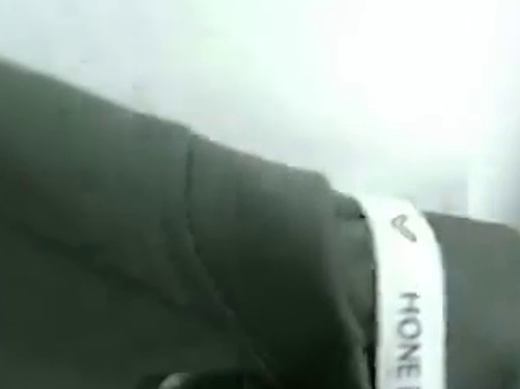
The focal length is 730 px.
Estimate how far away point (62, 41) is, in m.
0.115
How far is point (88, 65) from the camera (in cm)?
11.6
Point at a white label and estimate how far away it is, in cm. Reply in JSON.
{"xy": [404, 334], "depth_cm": 10.8}
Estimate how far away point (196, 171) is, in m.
0.106
